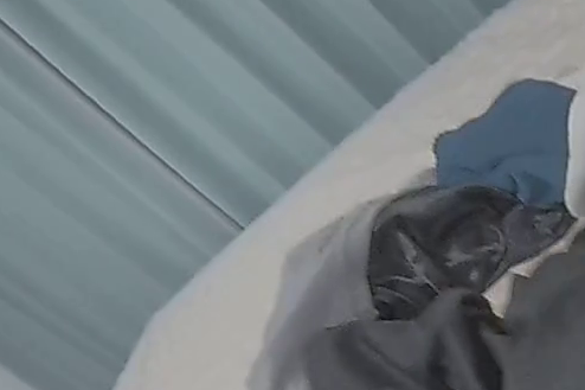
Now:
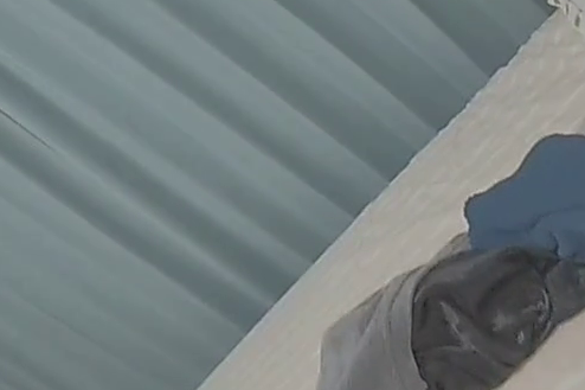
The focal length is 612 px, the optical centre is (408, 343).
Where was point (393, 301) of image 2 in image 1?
[353, 227]
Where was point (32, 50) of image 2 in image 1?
out of view
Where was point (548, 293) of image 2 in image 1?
[505, 234]
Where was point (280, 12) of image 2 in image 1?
out of view
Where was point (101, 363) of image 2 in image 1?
[73, 272]
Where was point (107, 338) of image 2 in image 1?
[80, 247]
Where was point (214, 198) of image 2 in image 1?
[198, 114]
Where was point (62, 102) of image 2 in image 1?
[52, 5]
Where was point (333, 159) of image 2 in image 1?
[323, 85]
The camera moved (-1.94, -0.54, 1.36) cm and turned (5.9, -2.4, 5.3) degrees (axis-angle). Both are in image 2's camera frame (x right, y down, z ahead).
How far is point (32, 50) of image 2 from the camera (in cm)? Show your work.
In image 1: out of view, so can't triangulate
Depth by eye ~ 147.6 cm
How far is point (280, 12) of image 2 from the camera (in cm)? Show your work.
In image 1: out of view, so can't triangulate
Depth by eye ~ 140.8 cm
